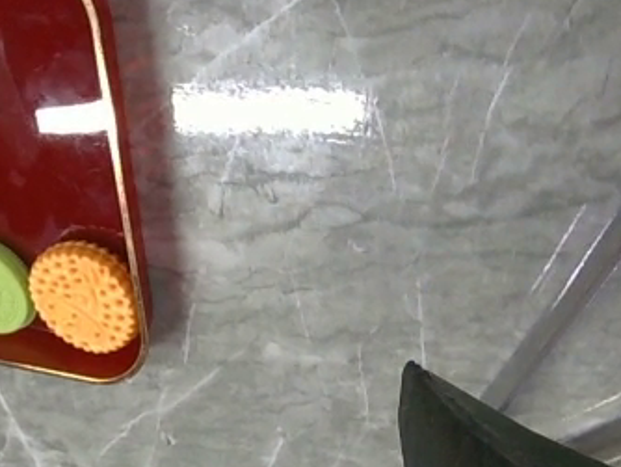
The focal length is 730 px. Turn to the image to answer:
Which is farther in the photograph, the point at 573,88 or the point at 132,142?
the point at 132,142

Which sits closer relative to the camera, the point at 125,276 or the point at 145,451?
the point at 125,276

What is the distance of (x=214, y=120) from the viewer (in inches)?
9.55

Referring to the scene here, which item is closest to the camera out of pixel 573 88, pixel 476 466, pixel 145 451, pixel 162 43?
pixel 476 466

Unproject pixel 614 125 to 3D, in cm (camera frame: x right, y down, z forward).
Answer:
(8.1, -2.9, 21.2)

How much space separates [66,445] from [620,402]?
0.243m

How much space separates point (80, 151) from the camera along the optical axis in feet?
0.846

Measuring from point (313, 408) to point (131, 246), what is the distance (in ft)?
0.320

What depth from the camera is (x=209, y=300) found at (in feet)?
0.907

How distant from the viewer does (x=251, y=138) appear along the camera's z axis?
242 millimetres

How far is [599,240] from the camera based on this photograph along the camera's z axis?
227 mm

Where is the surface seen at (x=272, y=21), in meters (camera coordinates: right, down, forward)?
(-0.012, -0.063, 0.223)

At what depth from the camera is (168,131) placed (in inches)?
9.80

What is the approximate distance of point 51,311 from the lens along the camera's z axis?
28.2cm

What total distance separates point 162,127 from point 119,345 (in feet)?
0.293

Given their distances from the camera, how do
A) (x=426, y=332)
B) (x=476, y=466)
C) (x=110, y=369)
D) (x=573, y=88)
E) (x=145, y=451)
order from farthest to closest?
(x=145, y=451)
(x=110, y=369)
(x=426, y=332)
(x=573, y=88)
(x=476, y=466)

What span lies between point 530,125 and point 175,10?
0.364 feet

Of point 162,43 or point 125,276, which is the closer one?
point 162,43

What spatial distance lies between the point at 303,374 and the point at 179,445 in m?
0.079

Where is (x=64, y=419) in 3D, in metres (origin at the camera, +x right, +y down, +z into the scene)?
(-0.118, 0.089, 0.333)

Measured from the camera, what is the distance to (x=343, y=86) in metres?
0.226

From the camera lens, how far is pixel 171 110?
245 mm

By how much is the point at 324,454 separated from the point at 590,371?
0.107m
